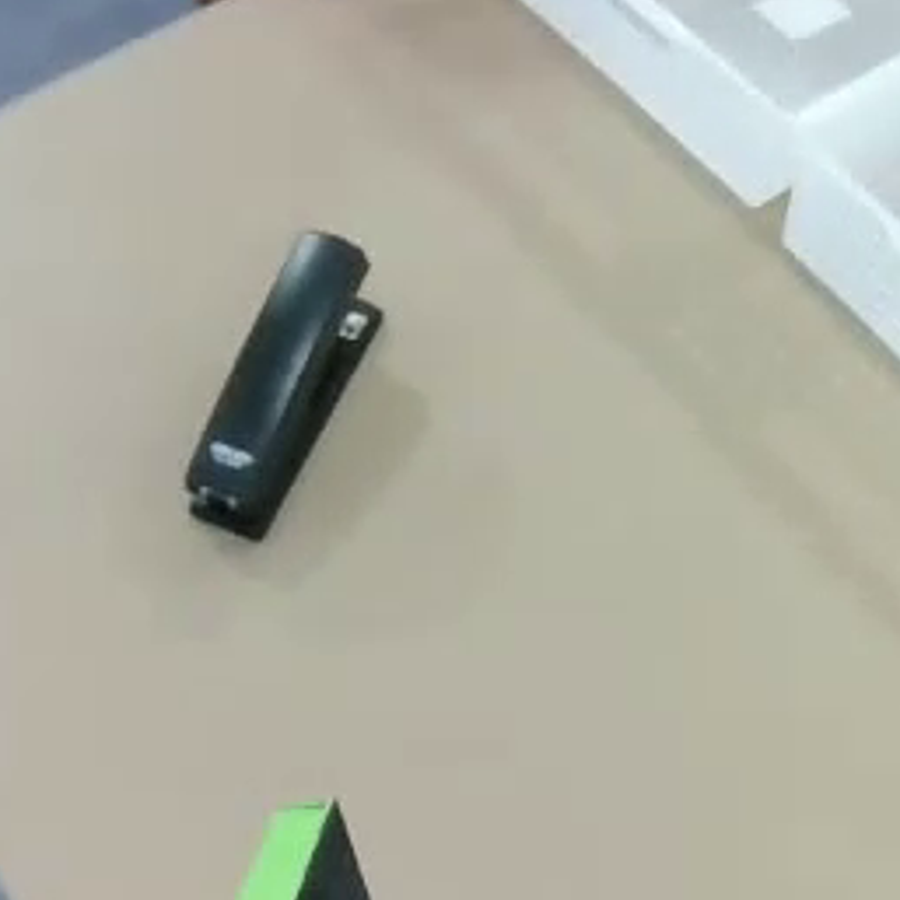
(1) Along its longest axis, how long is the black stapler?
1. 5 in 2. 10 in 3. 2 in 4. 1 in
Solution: 1. 5 in
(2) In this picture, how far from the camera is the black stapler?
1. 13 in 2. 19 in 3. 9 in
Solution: 2. 19 in
